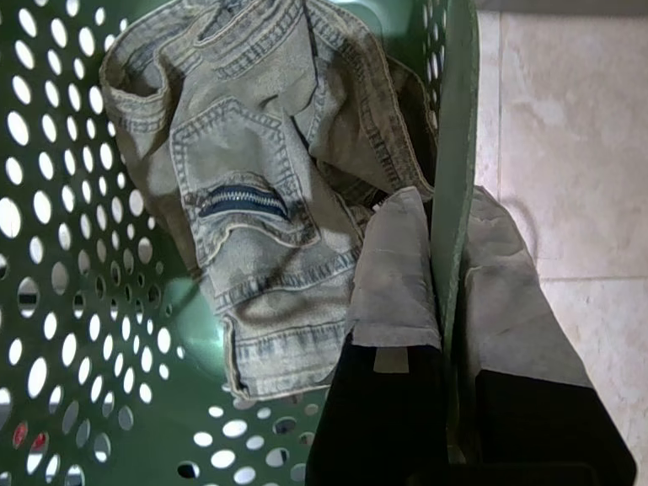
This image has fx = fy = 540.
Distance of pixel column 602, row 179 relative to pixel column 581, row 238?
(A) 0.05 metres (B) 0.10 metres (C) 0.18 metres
B
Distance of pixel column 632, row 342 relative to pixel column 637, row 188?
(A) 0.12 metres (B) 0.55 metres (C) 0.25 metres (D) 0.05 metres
C
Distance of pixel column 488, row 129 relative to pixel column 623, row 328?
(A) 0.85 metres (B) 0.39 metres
B
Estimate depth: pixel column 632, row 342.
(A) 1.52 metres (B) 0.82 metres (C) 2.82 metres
B
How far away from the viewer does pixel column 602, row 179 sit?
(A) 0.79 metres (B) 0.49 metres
A
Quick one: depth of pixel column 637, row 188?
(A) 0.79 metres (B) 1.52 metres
A
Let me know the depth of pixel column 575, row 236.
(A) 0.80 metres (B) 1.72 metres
A
